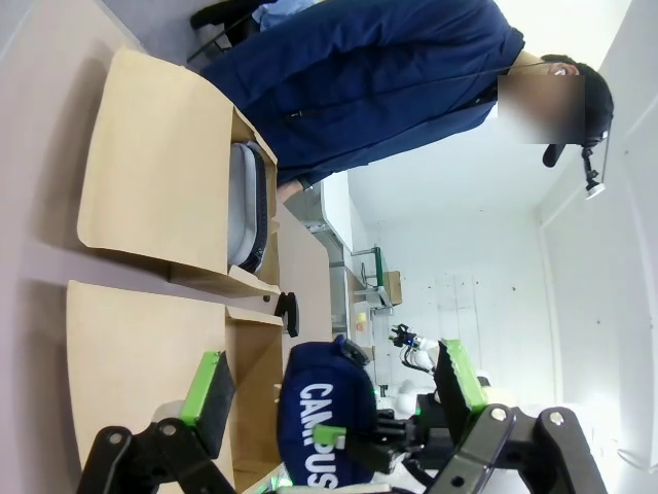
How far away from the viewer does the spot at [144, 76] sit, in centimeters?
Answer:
Estimated at 33.8 cm.
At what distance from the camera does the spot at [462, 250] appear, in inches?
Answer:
I'd estimate 140.9 in.
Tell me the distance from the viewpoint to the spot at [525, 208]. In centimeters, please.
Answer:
The spot at [525, 208] sits about 345.7 cm away.
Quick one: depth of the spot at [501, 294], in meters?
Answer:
Its depth is about 3.347 m.
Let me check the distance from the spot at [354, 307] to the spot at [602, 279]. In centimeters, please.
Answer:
About 193.6 cm apart.
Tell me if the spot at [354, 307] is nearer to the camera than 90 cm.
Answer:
no
